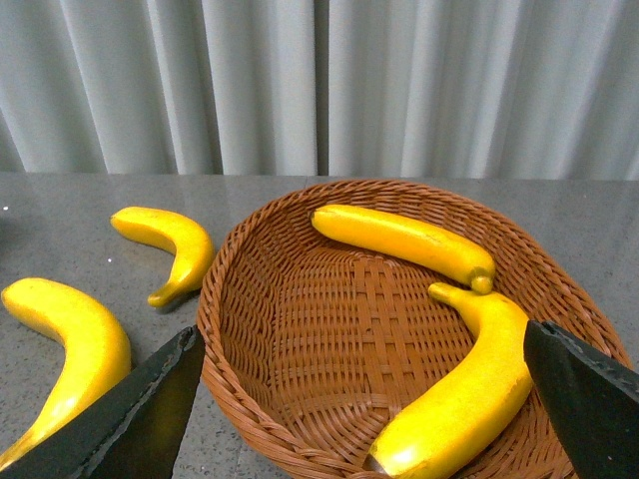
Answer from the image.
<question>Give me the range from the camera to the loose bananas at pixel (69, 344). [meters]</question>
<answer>approximately 0.264 m</answer>
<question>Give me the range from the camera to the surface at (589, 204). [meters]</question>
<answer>approximately 0.542 m</answer>
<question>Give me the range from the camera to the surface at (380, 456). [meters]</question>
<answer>approximately 0.186 m</answer>
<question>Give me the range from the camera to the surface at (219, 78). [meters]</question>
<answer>approximately 0.569 m</answer>
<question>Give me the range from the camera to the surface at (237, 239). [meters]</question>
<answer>approximately 0.326 m</answer>
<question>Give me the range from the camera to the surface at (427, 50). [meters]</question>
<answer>approximately 0.542 m</answer>
